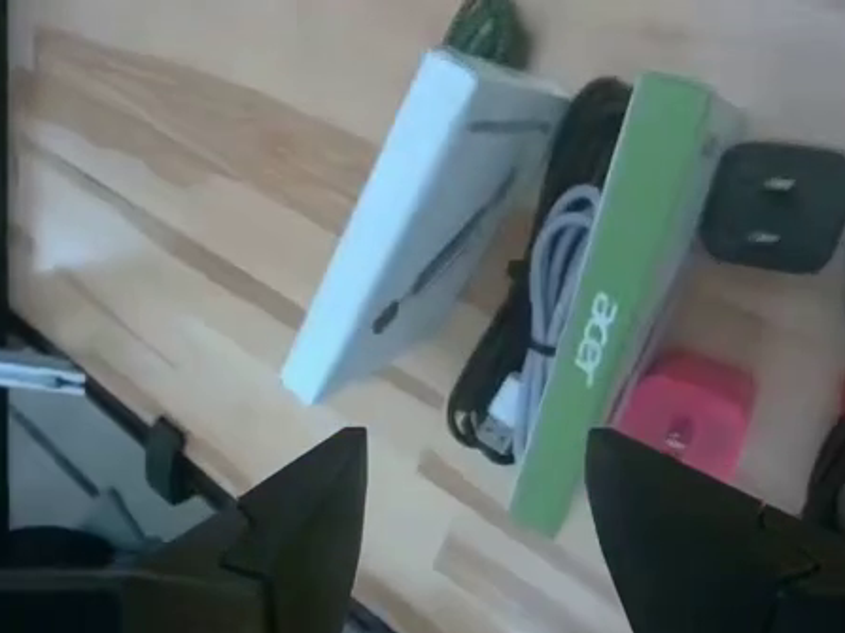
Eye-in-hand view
What's the sideways direction that gets the gripper in line with the white box @ (390, 227)?
Answer: left
Quick question: up or down in the image to get the gripper away from the white box @ (390, 227)?
Answer: down
Taking the pink block @ (687, 414) as the starting point, is the green-edged box @ (617, 284) up or down in the frame?
Answer: up
Compared with the pink block @ (687, 414), which side is the white box @ (390, 227) on in the image, left or right?
Answer: left
in this photo, which way does the white box @ (390, 227) have to slide to end up at the green-edged box @ (617, 284): right or left?
Answer: right
Assess: does a 2.5 centimetres forward motion of the gripper leave the fingertips short of the green-edged box @ (617, 284)? Answer yes or no.
Answer: yes
